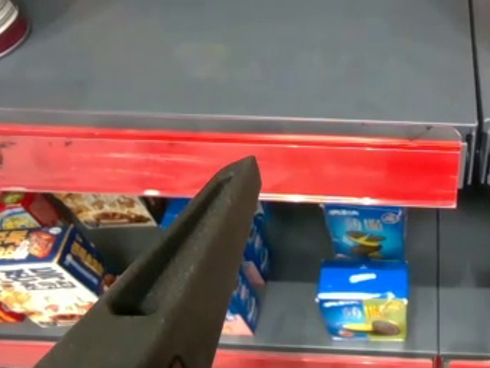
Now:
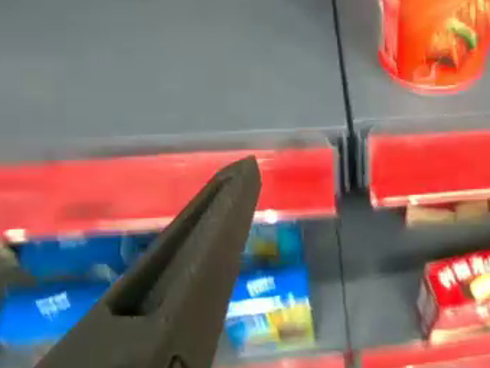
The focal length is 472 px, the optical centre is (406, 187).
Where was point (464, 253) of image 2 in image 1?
out of view
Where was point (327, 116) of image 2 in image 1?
[456, 112]
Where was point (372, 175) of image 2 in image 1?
out of view
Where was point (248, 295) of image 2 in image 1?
[349, 287]
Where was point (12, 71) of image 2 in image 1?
[187, 53]
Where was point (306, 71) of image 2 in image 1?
[438, 69]
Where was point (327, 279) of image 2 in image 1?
[424, 283]
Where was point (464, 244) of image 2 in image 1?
out of view
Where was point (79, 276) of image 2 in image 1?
hidden
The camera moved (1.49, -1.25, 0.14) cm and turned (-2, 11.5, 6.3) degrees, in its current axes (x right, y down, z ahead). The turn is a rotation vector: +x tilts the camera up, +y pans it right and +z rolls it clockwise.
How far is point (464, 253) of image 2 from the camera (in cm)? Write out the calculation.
Same point in image 1: out of view, so can't triangulate
Depth ≈ 66.7 cm
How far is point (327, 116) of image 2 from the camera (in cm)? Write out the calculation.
Same point in image 1: (456, 112)
Lens distortion: small
Without the rotation = (456, 112) rotated by (2, -11.5, -6.3) degrees = (352, 95)
Disparity in x = 352 - 327 = 25 px
Pixels from centre = 352 - 406 = -54 px
Depth = (focal length * move right - pixels from centre * move ahead) / disparity = (472 * 1.49 - (-54) * 0.14) / 25 = (703.28 - (-7.56)) / 25 = 710.84 / 25 = 28.4 cm
